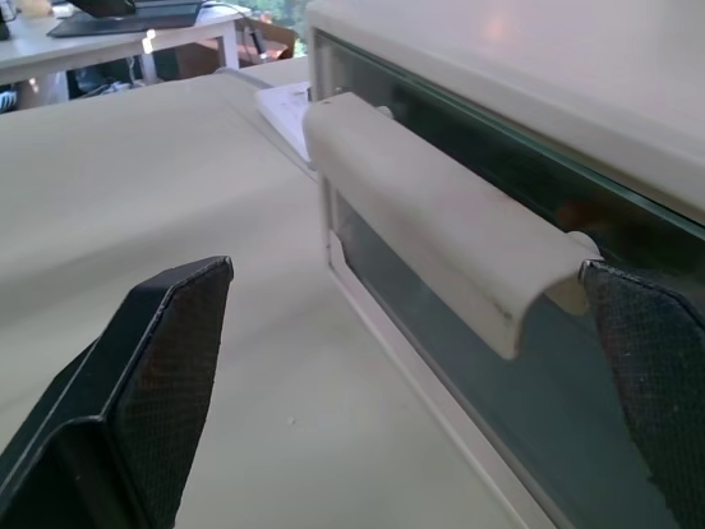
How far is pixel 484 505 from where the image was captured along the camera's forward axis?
232 mm

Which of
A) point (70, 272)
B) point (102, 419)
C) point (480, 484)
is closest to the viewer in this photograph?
point (102, 419)

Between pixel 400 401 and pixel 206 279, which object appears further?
pixel 400 401

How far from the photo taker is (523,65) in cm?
15.8

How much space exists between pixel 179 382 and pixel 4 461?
0.078 feet

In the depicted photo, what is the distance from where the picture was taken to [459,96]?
0.171 meters

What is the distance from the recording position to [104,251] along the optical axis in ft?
1.326

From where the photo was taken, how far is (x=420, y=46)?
18.3cm

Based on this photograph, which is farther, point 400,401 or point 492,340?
point 400,401

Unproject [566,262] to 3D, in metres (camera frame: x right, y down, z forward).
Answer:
(0.050, -0.001, 0.119)

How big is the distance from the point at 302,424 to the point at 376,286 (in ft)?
0.289

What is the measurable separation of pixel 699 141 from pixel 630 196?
1.8 centimetres

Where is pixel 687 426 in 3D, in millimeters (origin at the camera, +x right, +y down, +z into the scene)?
(47, 23, 73)

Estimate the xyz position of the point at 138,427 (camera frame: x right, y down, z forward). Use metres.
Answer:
(-0.027, 0.021, 0.063)

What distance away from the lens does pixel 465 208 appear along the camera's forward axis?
142mm

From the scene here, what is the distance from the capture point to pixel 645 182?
119 millimetres

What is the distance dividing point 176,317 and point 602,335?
0.255 feet

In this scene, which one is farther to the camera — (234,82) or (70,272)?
(234,82)

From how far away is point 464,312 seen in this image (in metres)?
0.135

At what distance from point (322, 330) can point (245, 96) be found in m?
0.477

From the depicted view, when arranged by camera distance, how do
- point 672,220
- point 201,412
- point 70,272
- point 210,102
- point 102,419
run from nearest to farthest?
point 102,419
point 201,412
point 672,220
point 70,272
point 210,102

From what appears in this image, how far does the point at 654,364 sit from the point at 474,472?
184 millimetres

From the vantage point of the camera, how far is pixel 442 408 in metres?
0.264
